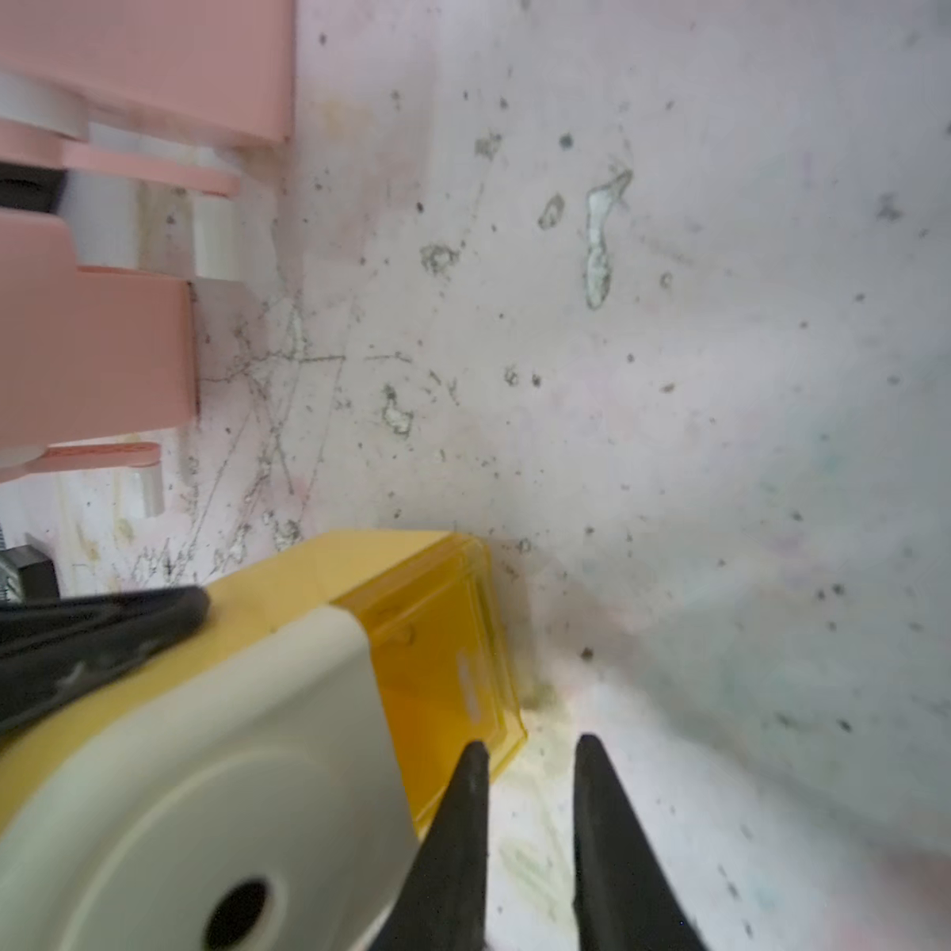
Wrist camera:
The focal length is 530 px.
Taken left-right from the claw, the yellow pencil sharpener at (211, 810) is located 1.5 inches left.
